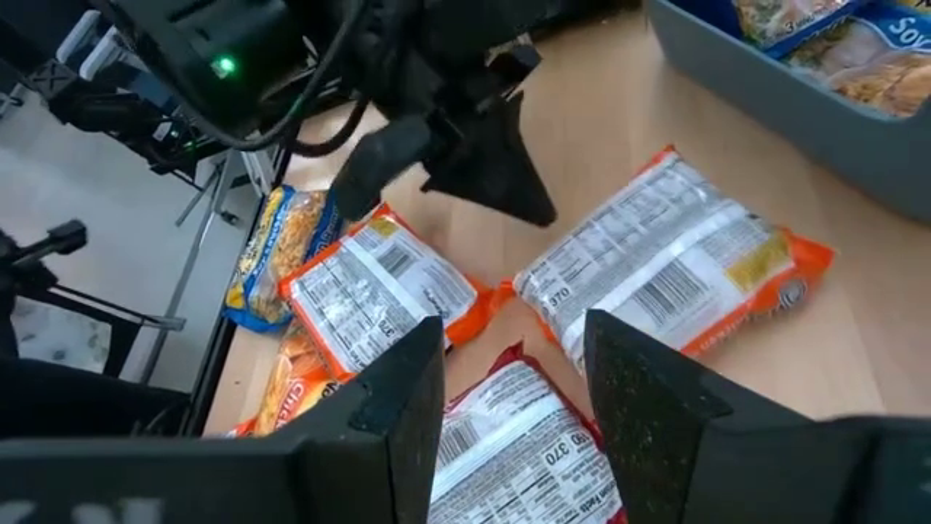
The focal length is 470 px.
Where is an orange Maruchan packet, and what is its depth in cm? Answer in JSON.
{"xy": [380, 283], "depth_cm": 33.6}
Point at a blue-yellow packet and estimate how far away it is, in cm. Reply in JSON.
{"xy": [298, 227], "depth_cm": 41.6}
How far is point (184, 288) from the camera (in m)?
2.043
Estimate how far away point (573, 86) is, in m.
0.383
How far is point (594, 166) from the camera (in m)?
0.338
